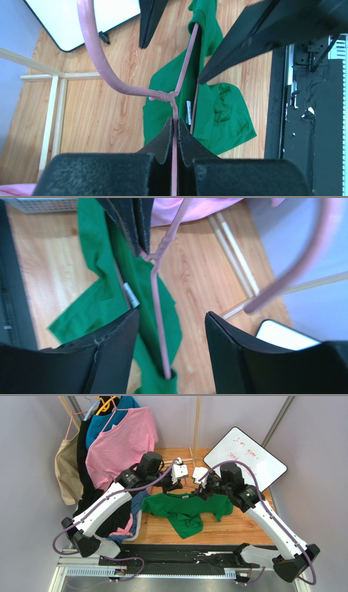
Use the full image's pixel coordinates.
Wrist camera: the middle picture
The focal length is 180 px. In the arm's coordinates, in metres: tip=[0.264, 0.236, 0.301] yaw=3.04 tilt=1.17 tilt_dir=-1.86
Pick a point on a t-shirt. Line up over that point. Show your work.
T-shirt: pixel (97, 300)
Going straight down, the gripper lands at: (124, 331)
Gap right in the picture ≈ -0.065 m
Gap up in the picture ≈ 0.070 m
Picture right, in the arm's axes = (cos(yaw), sin(yaw)) = (cos(3.04), sin(3.04)) = (-0.995, 0.101)
Picture up, in the arm's axes = (-sin(yaw), cos(yaw)) = (-0.101, -0.995)
Move = gap right × picture right + gap up × picture up = -0.065 × (-0.995, 0.101) + 0.070 × (-0.101, -0.995) = (0.058, -0.076) m
Goal = tip + move = (0.264, 0.236) + (0.058, -0.076) = (0.322, 0.160) m
Distance to move = √(0.058² + (-0.076)²) = 0.096 m
Lined up before moving (within 0.02 m)? 0.096 ≥ 0.02, so no
